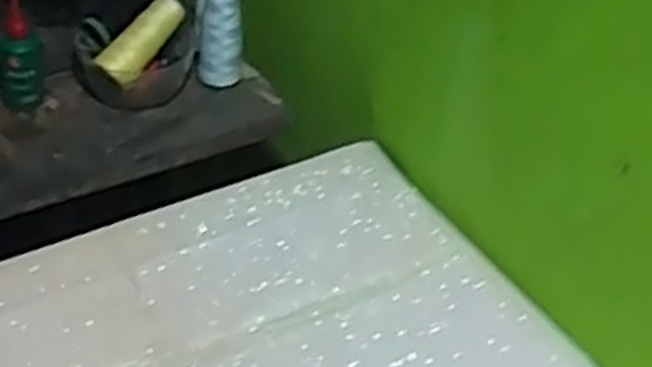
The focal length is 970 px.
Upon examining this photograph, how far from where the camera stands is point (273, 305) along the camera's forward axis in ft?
2.590

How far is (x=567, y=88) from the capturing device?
722mm

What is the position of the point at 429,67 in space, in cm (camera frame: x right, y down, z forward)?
(8.9, -10.1, 85.2)

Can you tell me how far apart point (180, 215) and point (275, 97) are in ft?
0.662

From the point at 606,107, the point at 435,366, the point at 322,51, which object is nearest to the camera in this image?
the point at 606,107

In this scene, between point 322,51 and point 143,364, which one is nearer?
point 143,364

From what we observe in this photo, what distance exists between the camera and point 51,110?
3.155 ft

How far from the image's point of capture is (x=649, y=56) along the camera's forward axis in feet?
2.072

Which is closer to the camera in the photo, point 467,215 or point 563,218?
point 563,218

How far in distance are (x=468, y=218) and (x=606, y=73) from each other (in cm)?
23.0

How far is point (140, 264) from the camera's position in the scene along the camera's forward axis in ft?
2.596

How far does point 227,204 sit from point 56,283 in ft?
0.551

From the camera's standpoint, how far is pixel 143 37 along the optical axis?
37.45 inches

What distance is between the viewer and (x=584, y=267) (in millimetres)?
760

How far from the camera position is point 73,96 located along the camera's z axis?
98.5 cm

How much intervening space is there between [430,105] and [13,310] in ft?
1.299

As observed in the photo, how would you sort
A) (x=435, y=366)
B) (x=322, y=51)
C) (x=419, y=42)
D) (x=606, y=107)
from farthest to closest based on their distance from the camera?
1. (x=322, y=51)
2. (x=419, y=42)
3. (x=435, y=366)
4. (x=606, y=107)

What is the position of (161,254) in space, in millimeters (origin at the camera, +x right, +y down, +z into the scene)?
(-138, 60, 801)

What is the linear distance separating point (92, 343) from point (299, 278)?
0.585 ft

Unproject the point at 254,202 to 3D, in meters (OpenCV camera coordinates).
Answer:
(-0.064, 0.017, 0.861)

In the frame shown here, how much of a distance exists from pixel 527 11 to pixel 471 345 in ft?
0.850

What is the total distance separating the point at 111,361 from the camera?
73.0cm

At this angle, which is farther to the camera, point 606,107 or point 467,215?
point 467,215
